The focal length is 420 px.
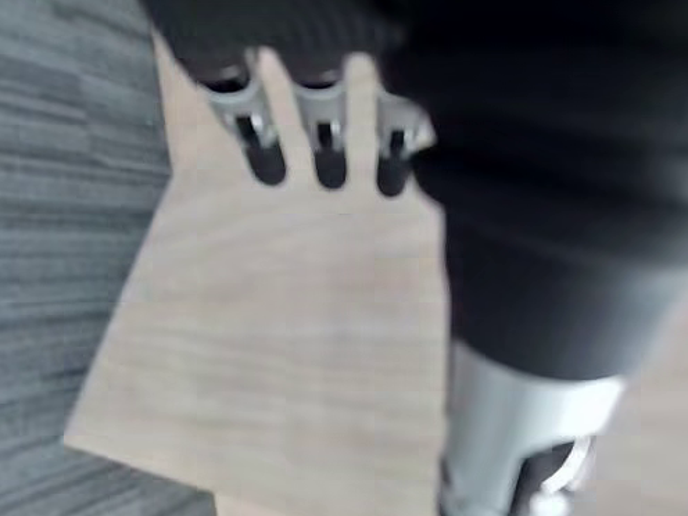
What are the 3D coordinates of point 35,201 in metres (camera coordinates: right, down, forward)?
(-0.388, -0.069, 0.582)

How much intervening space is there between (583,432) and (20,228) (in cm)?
66.7

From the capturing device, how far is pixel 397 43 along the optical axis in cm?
5.3

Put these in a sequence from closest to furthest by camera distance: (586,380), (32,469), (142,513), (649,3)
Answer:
1. (649,3)
2. (586,380)
3. (32,469)
4. (142,513)

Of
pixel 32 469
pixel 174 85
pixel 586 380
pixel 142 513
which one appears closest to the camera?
pixel 586 380

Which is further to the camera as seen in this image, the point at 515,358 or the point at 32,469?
the point at 32,469

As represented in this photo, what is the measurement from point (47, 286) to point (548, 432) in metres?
0.657

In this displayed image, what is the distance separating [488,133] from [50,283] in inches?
26.00

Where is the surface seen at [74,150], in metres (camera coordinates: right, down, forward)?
(-0.363, -0.144, 0.625)

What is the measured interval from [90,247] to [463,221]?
66.9cm

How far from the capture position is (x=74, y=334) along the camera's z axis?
59.1cm

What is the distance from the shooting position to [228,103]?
0.444ft

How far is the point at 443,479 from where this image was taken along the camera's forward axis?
0.076 m

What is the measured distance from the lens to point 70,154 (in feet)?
2.033

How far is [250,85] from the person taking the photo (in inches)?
5.16

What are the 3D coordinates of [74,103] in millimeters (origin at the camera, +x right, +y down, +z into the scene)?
(-366, -209, 635)

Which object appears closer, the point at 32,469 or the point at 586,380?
the point at 586,380

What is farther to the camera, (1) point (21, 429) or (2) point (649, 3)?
(1) point (21, 429)

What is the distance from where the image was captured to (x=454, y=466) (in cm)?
7.0

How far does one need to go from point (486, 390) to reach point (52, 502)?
2.219 ft

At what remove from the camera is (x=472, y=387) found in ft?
0.224

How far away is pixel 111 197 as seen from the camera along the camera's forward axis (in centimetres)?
65.3
